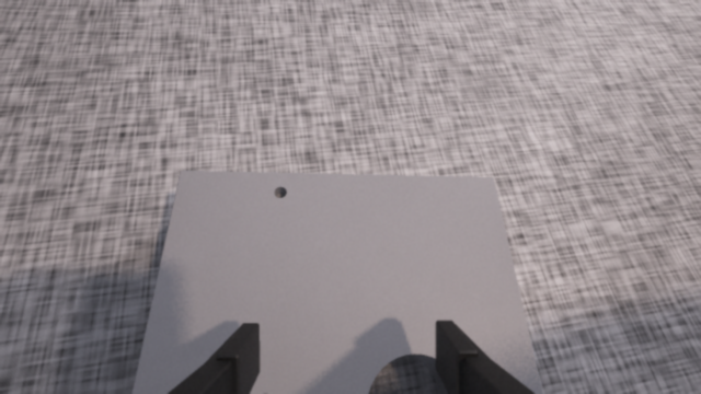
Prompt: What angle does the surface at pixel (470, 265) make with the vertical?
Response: About 90 deg.

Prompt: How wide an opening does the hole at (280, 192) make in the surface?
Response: About 6 mm.

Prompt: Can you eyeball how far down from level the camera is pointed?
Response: About 65 deg.

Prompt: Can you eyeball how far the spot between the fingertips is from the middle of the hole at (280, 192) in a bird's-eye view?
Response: About 71 mm.

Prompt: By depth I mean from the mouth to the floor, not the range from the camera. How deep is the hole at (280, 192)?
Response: About 7 mm.

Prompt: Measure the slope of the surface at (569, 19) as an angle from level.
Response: About 0 deg.

